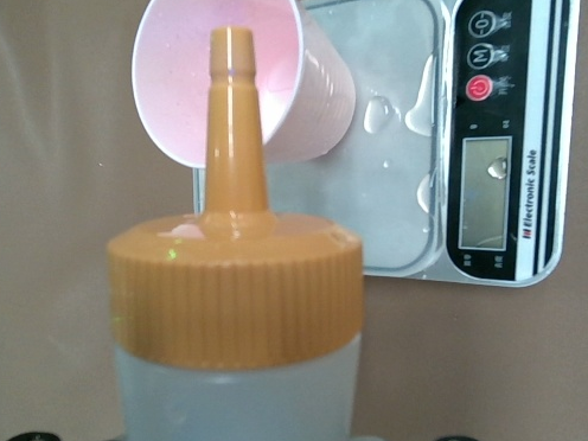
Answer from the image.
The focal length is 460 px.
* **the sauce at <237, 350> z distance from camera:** 68 mm.
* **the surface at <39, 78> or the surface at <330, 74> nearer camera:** The surface at <330, 74>.
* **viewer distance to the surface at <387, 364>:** 274 mm.
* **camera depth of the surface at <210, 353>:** 67 mm.
